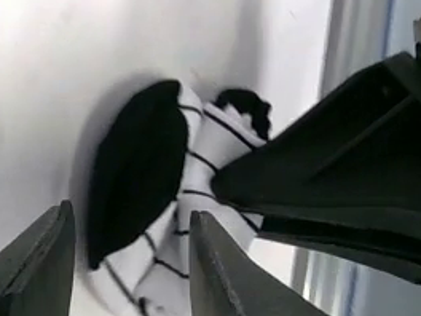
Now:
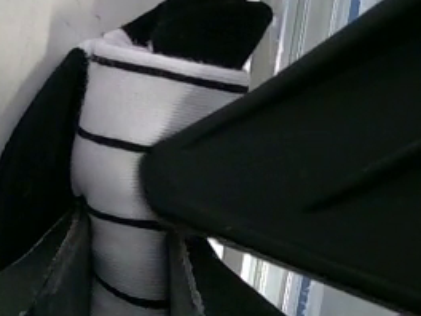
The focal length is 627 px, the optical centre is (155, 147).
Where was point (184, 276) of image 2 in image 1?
on the gripper
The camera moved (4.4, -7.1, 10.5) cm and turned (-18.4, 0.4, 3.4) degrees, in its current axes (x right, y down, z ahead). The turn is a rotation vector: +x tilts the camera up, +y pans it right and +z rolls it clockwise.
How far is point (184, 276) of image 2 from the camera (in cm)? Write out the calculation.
In image 1: it moves with the camera, so can't triangulate
Depth ~ 10.0 cm
